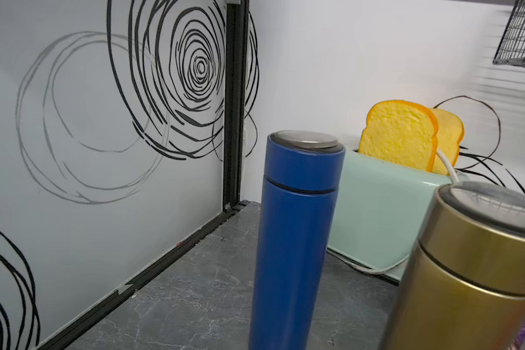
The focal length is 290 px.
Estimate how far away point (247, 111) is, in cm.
61.0
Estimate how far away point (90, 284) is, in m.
0.389
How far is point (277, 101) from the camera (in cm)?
58.2
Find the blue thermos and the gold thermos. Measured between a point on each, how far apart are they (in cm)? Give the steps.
Blue thermos: at (296, 252), depth ≈ 24.2 cm
Gold thermos: at (451, 315), depth ≈ 15.1 cm
Gap in the image plane ≈ 8.0 cm
Depth gap = 24.2 - 15.1 = 9.1 cm
Straight-line distance = √(gap in the image plane² + depth gap²) = √(8.0² + 9.1²) = 12.1 cm
